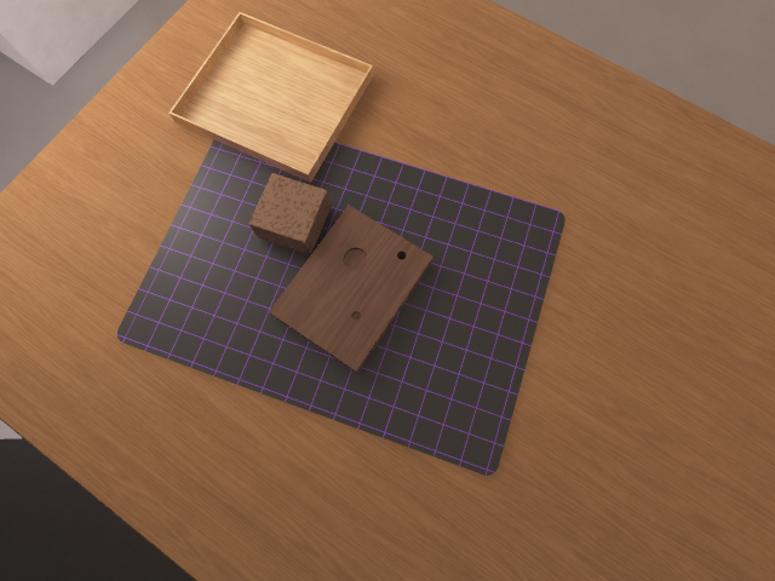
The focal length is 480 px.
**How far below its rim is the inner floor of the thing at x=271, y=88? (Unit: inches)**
0.7

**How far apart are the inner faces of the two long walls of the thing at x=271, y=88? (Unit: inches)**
6.6

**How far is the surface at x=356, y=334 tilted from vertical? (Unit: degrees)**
90

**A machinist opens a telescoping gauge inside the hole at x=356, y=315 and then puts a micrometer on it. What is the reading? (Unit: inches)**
0.4

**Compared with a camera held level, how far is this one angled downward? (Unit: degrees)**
74

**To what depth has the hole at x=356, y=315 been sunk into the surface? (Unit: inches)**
0.2

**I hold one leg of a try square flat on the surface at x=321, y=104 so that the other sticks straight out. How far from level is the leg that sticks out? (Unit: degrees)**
90

